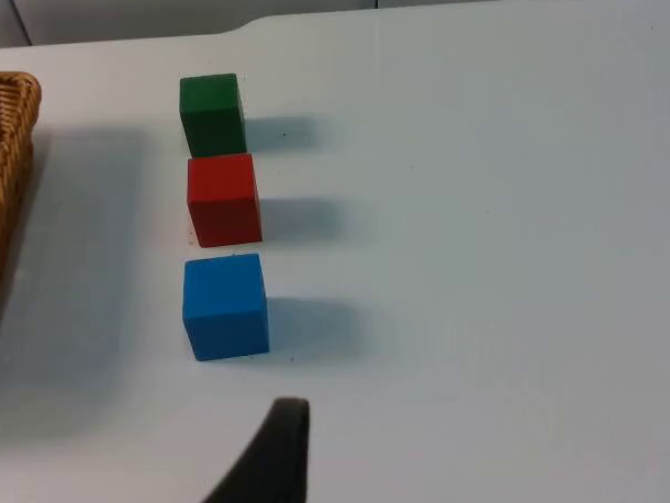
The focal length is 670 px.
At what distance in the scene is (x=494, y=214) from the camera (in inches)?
20.76

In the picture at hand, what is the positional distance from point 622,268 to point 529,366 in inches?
4.50

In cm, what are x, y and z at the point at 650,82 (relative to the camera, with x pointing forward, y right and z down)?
(62.9, 29.2, -15.6)

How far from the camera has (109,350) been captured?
18.00 inches

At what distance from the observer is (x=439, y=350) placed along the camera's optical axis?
445 millimetres

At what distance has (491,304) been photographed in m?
0.469

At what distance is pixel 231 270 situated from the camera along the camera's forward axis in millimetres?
433

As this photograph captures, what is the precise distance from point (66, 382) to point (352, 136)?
12.25 inches

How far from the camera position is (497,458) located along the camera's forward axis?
1.292 feet

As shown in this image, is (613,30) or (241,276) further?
(613,30)

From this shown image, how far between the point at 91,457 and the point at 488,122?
1.381ft

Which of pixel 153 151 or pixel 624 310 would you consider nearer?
pixel 624 310

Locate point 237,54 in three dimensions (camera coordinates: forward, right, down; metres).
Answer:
(0.689, -0.099, -0.201)

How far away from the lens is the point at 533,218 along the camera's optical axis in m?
0.523

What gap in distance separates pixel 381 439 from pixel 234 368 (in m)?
0.109

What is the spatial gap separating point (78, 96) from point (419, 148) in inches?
13.05

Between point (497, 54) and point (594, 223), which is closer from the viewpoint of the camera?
point (594, 223)

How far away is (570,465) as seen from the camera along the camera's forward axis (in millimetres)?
389

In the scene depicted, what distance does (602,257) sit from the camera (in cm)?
49.3

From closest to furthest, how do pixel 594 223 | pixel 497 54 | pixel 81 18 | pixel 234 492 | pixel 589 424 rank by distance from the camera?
pixel 234 492, pixel 589 424, pixel 594 223, pixel 497 54, pixel 81 18

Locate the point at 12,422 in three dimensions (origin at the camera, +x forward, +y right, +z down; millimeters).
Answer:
(424, -203, 108)

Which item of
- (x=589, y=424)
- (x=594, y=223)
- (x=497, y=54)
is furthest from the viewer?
(x=497, y=54)

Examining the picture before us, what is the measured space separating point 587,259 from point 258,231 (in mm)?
244
